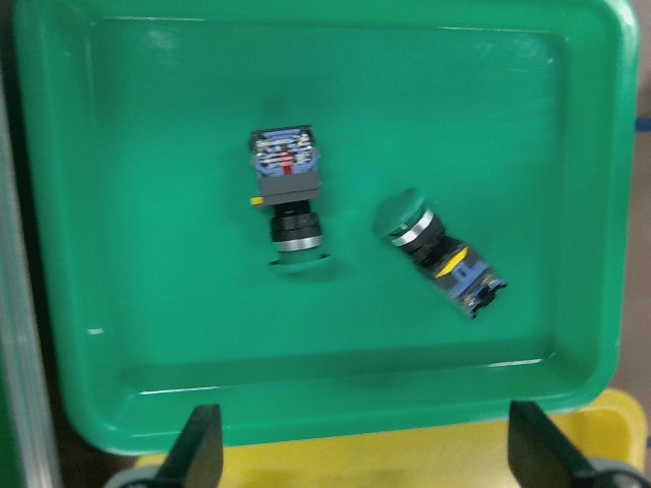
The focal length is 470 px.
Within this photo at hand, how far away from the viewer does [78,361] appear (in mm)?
249

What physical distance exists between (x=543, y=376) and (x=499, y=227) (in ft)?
0.336

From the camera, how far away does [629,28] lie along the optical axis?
0.249 metres

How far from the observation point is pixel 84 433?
25.5cm

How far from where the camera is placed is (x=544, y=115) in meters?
0.291

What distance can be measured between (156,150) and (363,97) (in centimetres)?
12.3

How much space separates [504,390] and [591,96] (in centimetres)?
18.6

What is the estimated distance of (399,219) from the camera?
264mm

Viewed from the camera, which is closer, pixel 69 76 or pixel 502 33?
pixel 69 76

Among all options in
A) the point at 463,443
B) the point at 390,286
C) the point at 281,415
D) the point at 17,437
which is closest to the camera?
the point at 17,437

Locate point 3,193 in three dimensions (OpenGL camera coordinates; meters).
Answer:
(-0.145, 0.021, -0.206)

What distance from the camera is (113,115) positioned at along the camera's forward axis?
0.846 feet

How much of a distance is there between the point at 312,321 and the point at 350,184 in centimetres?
8.8

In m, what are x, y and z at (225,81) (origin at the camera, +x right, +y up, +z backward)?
(-0.060, 0.089, -0.263)

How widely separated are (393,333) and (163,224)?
6.15 inches

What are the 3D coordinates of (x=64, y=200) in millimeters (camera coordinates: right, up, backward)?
(-136, 20, -239)

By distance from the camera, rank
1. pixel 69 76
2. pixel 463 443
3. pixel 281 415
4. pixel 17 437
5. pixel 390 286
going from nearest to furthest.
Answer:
1. pixel 17 437
2. pixel 69 76
3. pixel 281 415
4. pixel 390 286
5. pixel 463 443

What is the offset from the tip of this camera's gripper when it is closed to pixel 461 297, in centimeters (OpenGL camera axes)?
(6.3, 2.8, -10.9)

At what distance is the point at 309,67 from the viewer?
0.879ft

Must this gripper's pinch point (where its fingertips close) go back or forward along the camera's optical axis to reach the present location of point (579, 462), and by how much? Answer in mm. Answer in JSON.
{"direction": "back", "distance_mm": 49}

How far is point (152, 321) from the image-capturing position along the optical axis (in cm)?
27.9

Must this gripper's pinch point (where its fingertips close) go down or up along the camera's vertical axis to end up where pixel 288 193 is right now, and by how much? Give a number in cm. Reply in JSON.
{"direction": "up", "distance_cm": 8.5}

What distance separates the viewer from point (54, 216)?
0.775 ft

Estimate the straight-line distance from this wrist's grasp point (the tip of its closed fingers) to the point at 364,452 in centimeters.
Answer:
17.6

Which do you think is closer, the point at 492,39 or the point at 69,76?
the point at 69,76

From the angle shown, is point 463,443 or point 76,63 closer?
point 76,63
